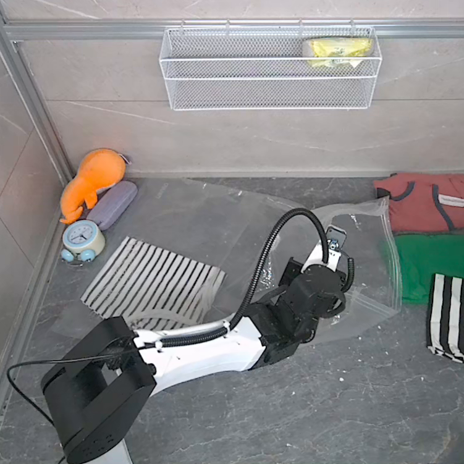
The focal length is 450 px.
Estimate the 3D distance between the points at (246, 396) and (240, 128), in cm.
64.3
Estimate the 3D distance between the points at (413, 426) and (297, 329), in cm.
37.6
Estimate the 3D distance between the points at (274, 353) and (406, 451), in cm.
38.3
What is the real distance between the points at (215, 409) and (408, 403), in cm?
36.4
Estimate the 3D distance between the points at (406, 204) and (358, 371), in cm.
45.8
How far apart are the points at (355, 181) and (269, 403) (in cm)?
62.7
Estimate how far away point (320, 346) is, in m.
0.921
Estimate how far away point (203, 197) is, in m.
1.189
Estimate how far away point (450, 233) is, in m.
1.104
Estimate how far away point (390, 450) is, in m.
0.799
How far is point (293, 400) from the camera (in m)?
0.854
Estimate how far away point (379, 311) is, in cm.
88.1
